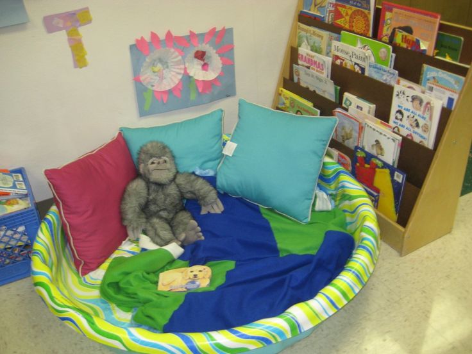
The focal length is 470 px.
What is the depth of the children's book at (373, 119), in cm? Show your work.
Edges: (348, 109), (392, 131)
Actual span ~ 18.3 cm
Apparent span = sqrt((392 - 348)**2 + (131 - 109)**2) = 49 px
Depth = focal length * actual span / apparent span = 470 * 18.3 / 49 = 175.5 cm
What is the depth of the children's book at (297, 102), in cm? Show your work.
Edges: (278, 95), (319, 115)
Actual span ~ 20.7 cm
Apparent span = sqrt((319 - 278)**2 + (115 - 95)**2) = 46 px
Depth = focal length * actual span / apparent span = 470 * 20.7 / 46 = 211.5 cm
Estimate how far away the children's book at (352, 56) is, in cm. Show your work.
Edges: (331, 50), (369, 64)
Actual span ~ 15.1 cm
Apparent span = sqrt((369 - 331)**2 + (64 - 50)**2) = 40 px
Depth = focal length * actual span / apparent span = 470 * 15.1 / 40 = 177.4 cm
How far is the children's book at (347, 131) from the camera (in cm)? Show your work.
Edges: (336, 108), (353, 149)
Actual span ~ 17.2 cm
Apparent span = sqrt((353 - 336)**2 + (149 - 108)**2) = 44 px
Depth = focal length * actual span / apparent span = 470 * 17.2 / 44 = 183.7 cm
